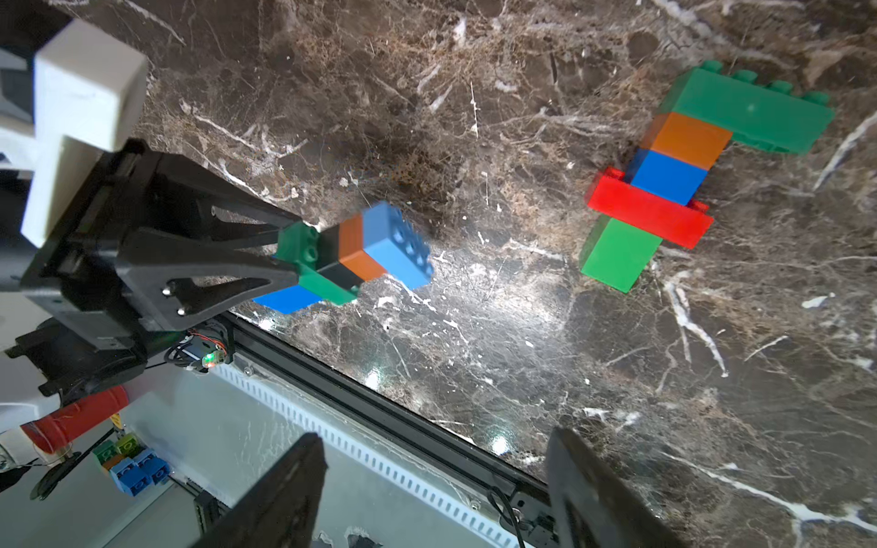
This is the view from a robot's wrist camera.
What is the projected distance from the fingertips to the flat assembly near x=664, y=175 along the approach direction (m)? -> 0.117 metres
As viewed from the wrist camera, by how much is the flat assembly near x=664, y=175 above or below the gripper's line (m)? -> up: 0.056 metres
Does reaching the flat assembly near x=664, y=175 mean moving the hand left or right? -> right
